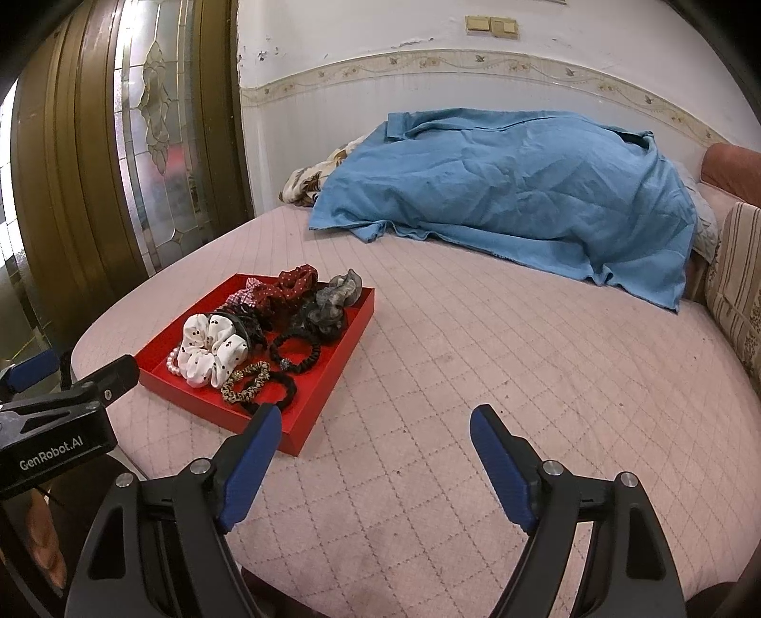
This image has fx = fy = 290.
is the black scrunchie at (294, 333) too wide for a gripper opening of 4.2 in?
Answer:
no
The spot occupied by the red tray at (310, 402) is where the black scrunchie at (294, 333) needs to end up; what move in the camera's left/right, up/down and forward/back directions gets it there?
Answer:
right by 1.4 in, then down by 2.2 in, then back by 3.4 in
